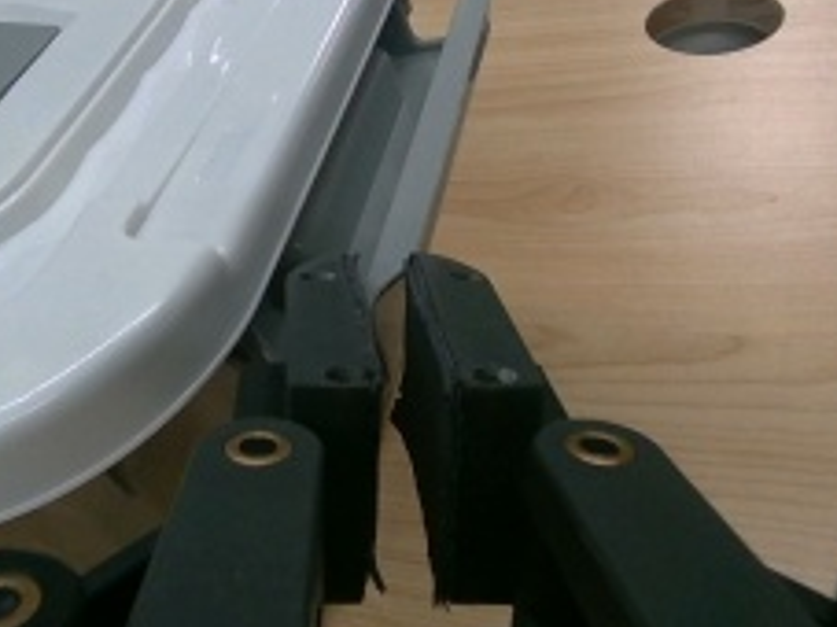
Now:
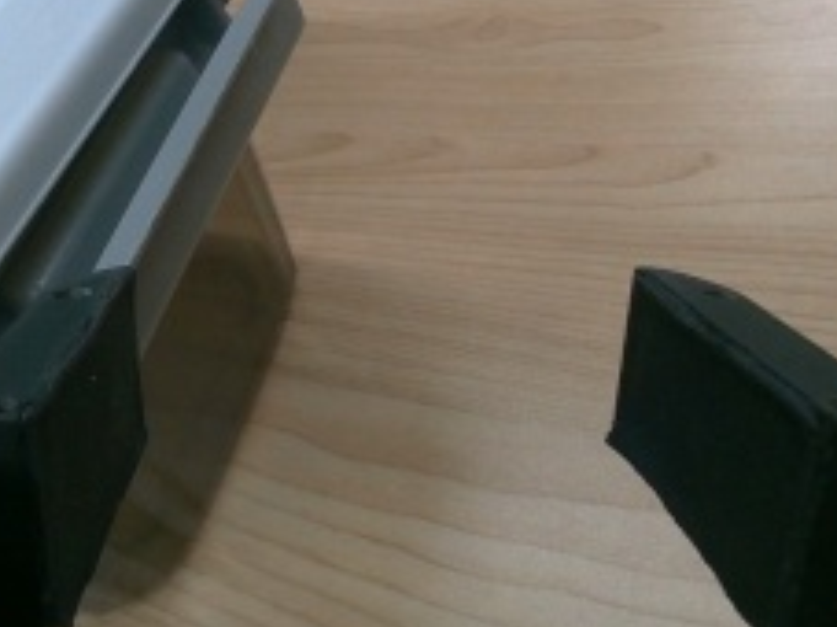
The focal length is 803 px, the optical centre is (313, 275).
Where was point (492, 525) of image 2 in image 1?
out of view
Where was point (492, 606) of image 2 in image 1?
out of view
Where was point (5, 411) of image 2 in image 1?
on the gripper
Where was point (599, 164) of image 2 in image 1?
[751, 356]
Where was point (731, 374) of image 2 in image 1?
on the gripper
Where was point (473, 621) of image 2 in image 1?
out of view
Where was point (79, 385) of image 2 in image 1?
on the gripper
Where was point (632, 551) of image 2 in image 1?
out of view
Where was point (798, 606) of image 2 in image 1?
on the gripper
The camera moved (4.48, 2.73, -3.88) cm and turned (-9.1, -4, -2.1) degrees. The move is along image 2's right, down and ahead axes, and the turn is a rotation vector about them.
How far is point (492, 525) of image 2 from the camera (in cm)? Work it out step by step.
Same point in image 1: out of view, so can't triangulate
Depth ≈ 19.4 cm
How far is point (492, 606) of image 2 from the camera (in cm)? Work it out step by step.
Same point in image 1: out of view, so can't triangulate
Depth ≈ 18.3 cm
